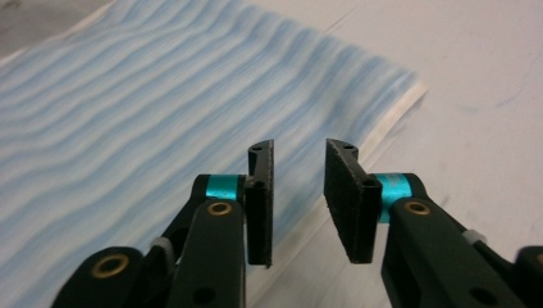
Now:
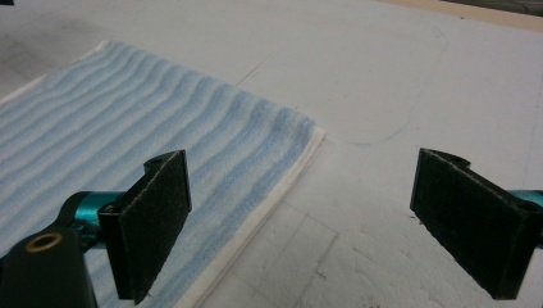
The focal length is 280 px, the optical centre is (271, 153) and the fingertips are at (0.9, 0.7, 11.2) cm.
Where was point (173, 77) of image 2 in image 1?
[250, 18]
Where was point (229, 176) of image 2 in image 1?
[319, 129]
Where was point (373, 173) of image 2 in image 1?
[482, 140]
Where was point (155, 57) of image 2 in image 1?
out of view
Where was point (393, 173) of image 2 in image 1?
[506, 143]
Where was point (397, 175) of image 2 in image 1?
[511, 144]
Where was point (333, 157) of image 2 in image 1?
[436, 117]
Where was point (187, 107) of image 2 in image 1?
[267, 50]
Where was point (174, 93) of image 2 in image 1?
[252, 34]
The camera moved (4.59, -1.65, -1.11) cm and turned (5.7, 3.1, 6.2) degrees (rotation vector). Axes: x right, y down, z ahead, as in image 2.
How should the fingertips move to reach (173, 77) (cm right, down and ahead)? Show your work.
Same point in image 1: (250, 18)
Lens distortion: small
With the camera's turn undone = (250, 18) rotated by (-5.7, -3.1, -6.2) degrees = (223, 54)
Shift in x = 223 − 173 = 50 px
Pixels from centre = 223 − 271 = -48 px
Depth = (focal length × move right − pixels from centre × move ahead) ÷ shift = (280 × 4.59 − (-48) × (-1.11)) ÷ 50 = (1285.2 − 53.28) ÷ 50 = 1231.92 ÷ 50 = 24.6 cm
Right of the camera = (x − centre x) × depth ÷ focal length = (173 − 271) × 24.6 ÷ 280 = -8.6 cm
Down from the camera = (y − centre y) × depth ÷ focal length = (77 − 153) × 24.6 ÷ 280 = -6.7 cm
Offset = (right, down, depth) − fingertips = (-8.6, -6.7, 24.6) − (0.9, 0.7, 11.2) = (-9.5, -7.4, 13.4) cm
Between the fingers? no
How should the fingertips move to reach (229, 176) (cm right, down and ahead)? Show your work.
Same point in image 1: (319, 129)
Lens distortion: small
With the camera's turn undone = (319, 129) rotated by (-5.7, -3.1, -6.2) degrees = (302, 153)
Shift in x = 302 − 229 = 73 px
Pixels from centre = 302 − 271 = 31 px
Depth = (focal length × move right − pixels from centre × move ahead) ÷ shift = (280 × 4.59 − 31 × (-1.11)) ÷ 73 = (1285.2 − (-34.41)) ÷ 73 = 1319.61 ÷ 73 = 18.1 cm
Right of the camera = (x − centre x) × depth ÷ focal length = (229 − 271) × 18.1 ÷ 280 = -2.7 cm
Down from the camera = (y − centre y) × depth ÷ focal length = (176 − 153) × 18.1 ÷ 280 = 1.5 cm
Offset = (right, down, depth) − fingertips = (-2.7, 1.5, 18.1) − (0.9, 0.7, 11.2) = (-3.6, 0.8, 6.9) cm
Between the fingers? no
